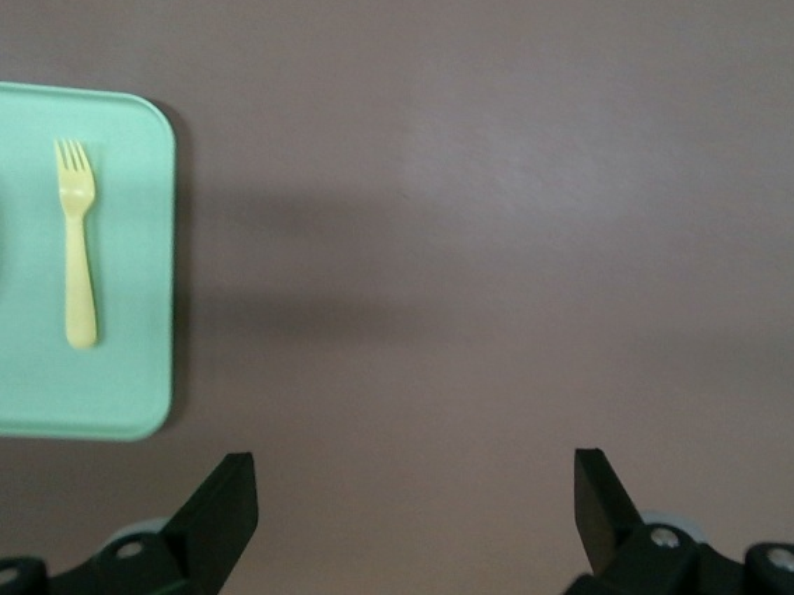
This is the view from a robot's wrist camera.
> In the wrist camera image, what side-to-side and up-down translation aligns the tool tip with the fork in centimetres? Reply in plain English.
The horizontal and vertical correction to target the fork is 26.9 cm left and 4.8 cm up.
> The tray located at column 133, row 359 left of the gripper?
Yep
> What is the remaining forward travel for the fingers to reach the tray in centimetres? Reply in plain English.
In the gripper's forward direction, the gap from the tips to the tray measures 25.7 cm.
